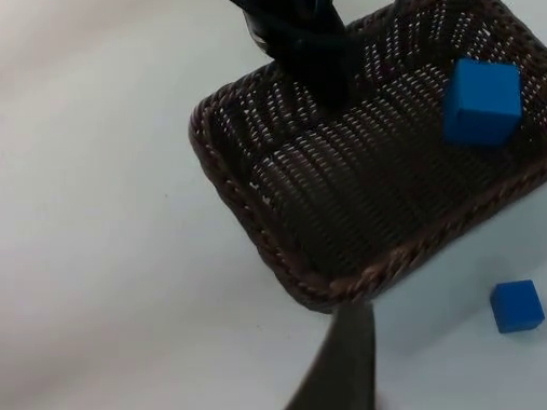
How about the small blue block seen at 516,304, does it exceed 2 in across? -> No
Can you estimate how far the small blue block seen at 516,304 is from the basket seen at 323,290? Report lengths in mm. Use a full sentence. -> A string stretched from the basket seen at 323,290 to the small blue block seen at 516,304 would measure 147 mm.
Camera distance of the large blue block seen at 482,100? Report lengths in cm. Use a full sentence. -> The large blue block seen at 482,100 lies at roughly 52.9 cm from the camera.
